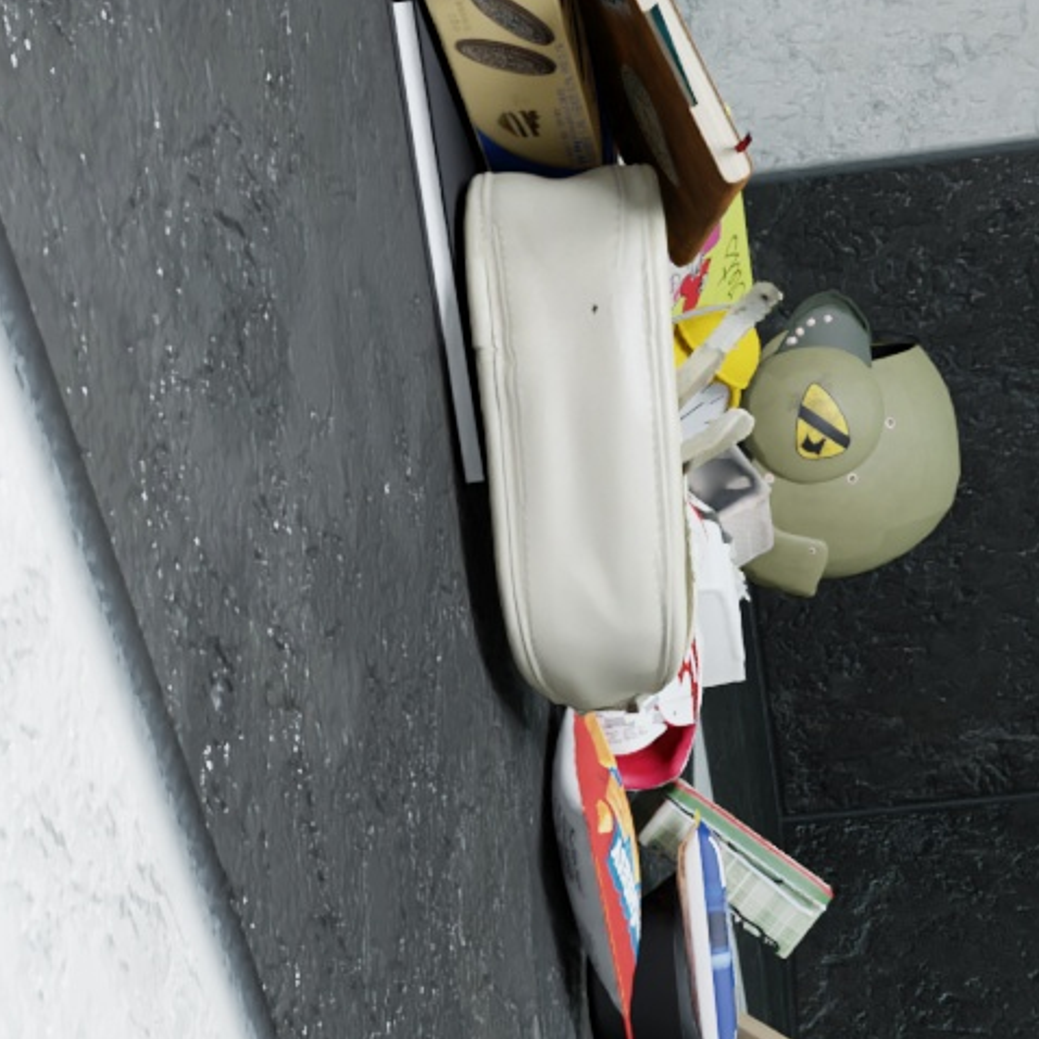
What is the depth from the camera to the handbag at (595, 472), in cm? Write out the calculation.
Opposite edges: (567, 176), (599, 713)
Real size across the line of sight ~ 24.3 cm
Size in pixels = sqrt((599 - 567)**2 + (713 - 176)**2) = 538 px
Focal length ~ 1990 px
Depth = focal length * real size / size in pixels = 1990 * 24.3 / 538 = 89.9 cm
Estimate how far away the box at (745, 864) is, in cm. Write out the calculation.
Opposite edges: (647, 819), (807, 933)
Real size across the line of sight ~ 12.1 cm
Size in pixels = sqrt((807 - 647)**2 + (933 - 819)**2) = 196 px
Depth = focal length * real size / size in pixels = 1990 * 12.1 / 196 = 122.9 cm
